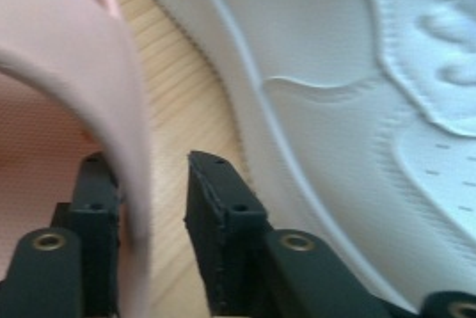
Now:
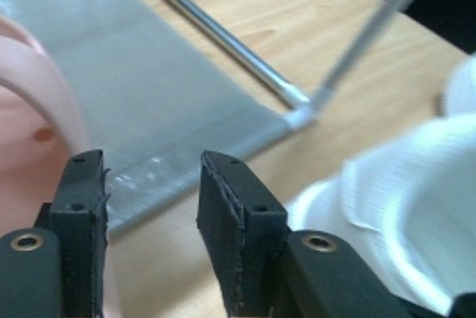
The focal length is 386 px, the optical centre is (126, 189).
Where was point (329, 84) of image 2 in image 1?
out of view
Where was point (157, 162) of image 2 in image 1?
out of view
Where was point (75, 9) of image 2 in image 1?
out of view
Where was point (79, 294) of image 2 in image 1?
on the gripper
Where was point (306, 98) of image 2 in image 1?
out of view
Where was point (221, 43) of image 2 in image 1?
out of view
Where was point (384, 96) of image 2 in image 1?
out of view
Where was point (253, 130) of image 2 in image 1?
out of view
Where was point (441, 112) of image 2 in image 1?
out of view
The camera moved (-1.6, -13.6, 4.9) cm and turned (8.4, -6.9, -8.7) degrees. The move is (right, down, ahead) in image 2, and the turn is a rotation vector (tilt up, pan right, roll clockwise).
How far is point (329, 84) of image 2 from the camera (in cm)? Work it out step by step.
In image 1: out of view, so can't triangulate
Depth ~ 22.7 cm
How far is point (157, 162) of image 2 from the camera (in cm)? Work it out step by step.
In image 1: out of view, so can't triangulate
Depth ~ 20.9 cm
